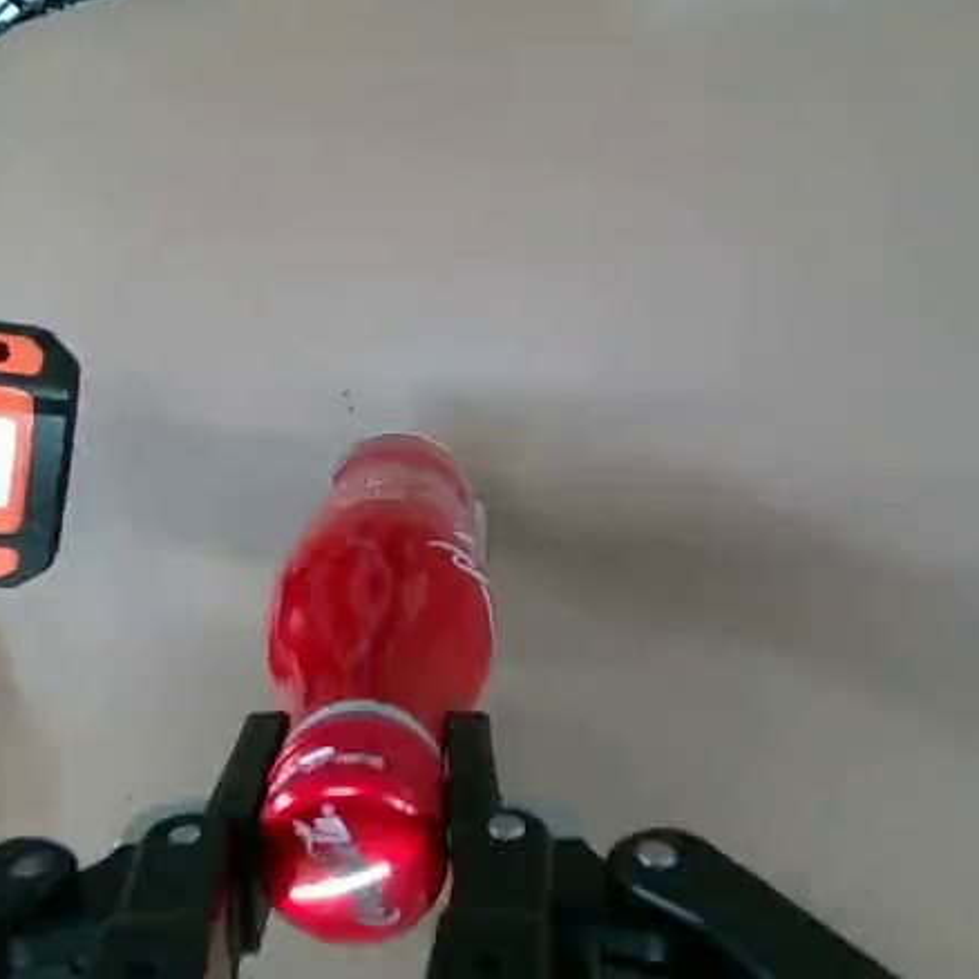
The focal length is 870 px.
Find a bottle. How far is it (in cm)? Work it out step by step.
Location: (381, 622)
Edges: (276, 684), (481, 692)
Span in pixels = √((481 - 276)² + (692 - 684)²) = 205 px
Real span ≈ 4.1 cm
Distance from the camera = focal length · real span / span in pixels = 870 · 4.1 / 205 = 17.4 cm
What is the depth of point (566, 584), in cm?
42.9
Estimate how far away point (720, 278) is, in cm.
39.8
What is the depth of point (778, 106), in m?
0.387
